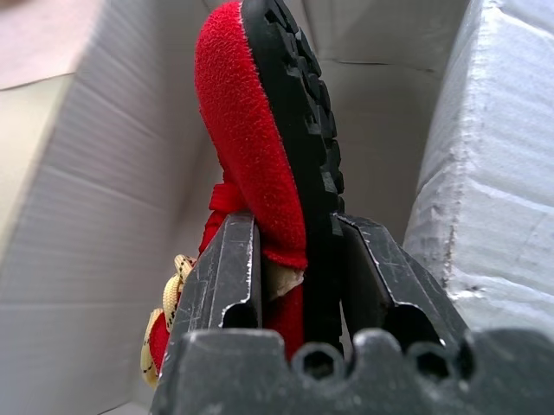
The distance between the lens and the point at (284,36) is 3.2 inches.
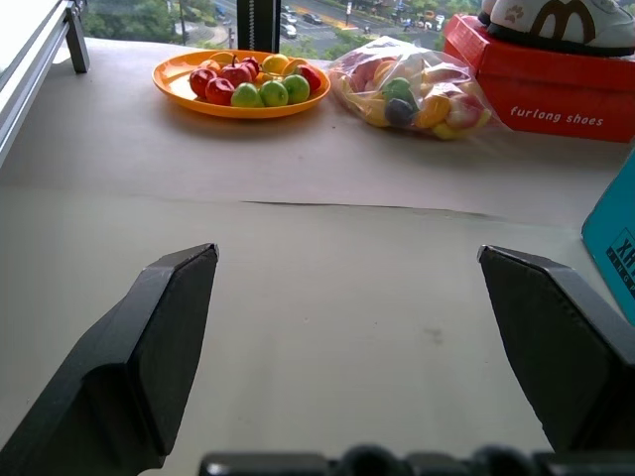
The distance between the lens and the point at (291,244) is 9.8 inches.
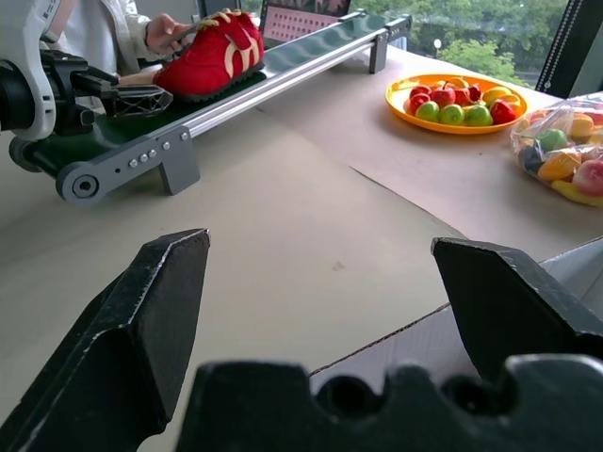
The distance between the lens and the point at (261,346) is 9.9 inches.
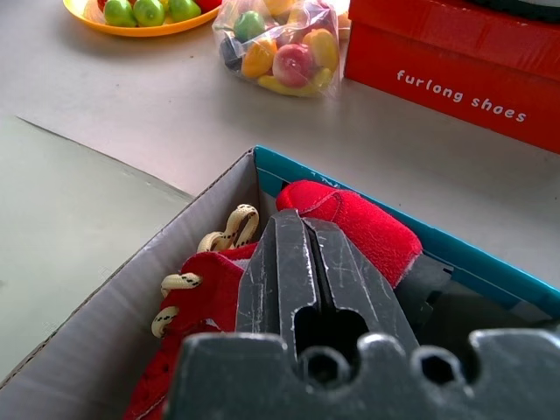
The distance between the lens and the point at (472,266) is 4.8 inches.
